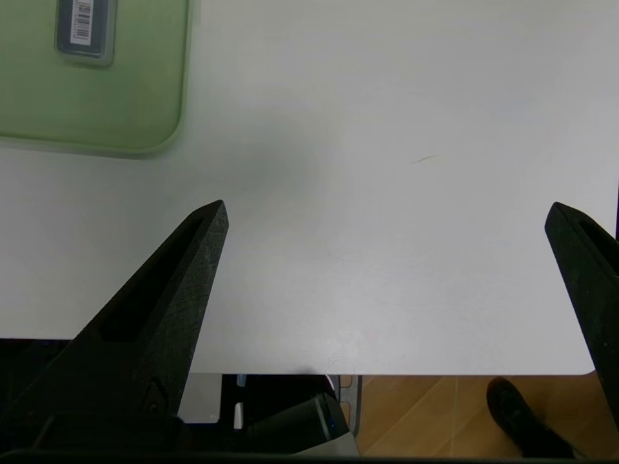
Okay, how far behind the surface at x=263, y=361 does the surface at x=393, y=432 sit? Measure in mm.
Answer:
806 mm
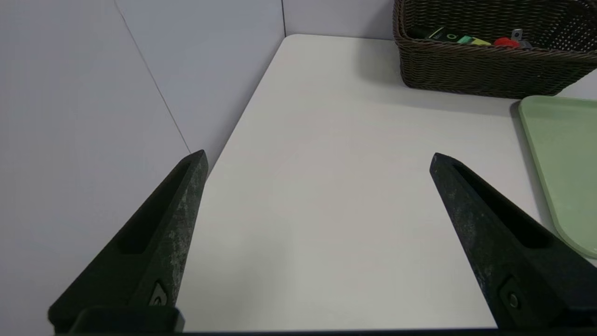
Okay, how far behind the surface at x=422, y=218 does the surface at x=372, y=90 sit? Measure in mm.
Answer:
161 mm
